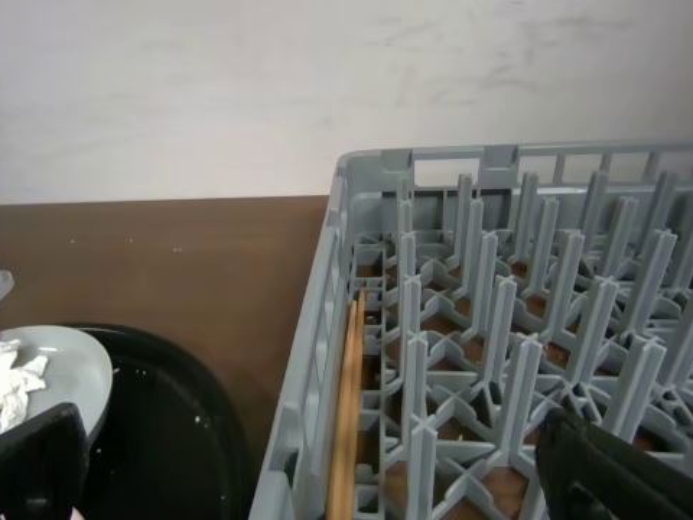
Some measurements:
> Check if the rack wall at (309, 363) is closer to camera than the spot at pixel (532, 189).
Yes
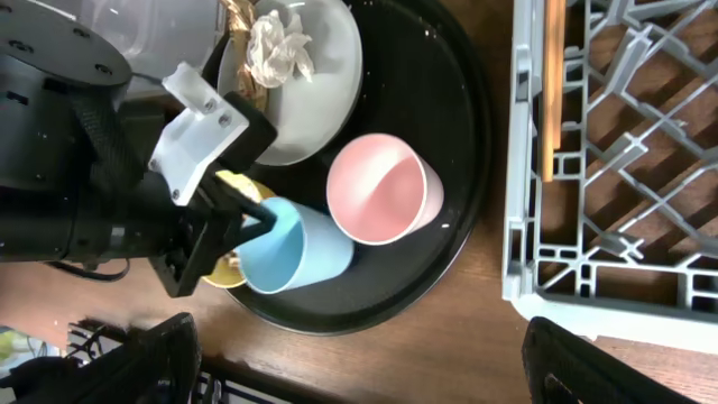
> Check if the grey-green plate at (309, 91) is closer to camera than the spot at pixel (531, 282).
No
